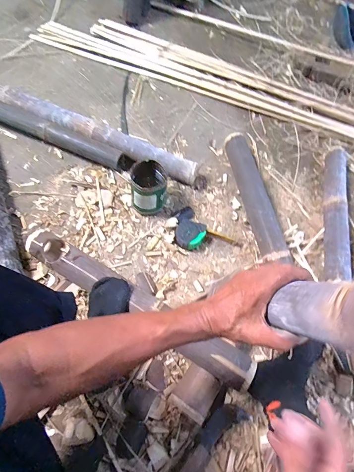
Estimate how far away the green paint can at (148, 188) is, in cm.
79.5
